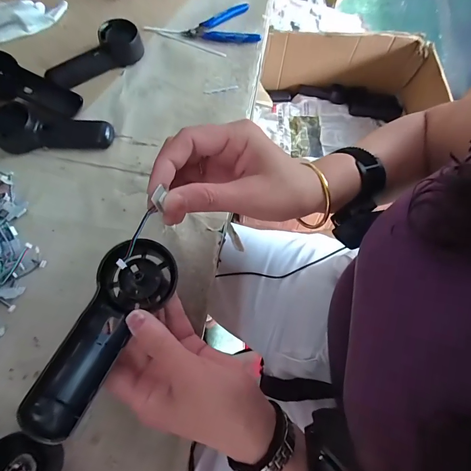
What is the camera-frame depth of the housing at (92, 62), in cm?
45.5
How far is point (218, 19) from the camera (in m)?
0.50
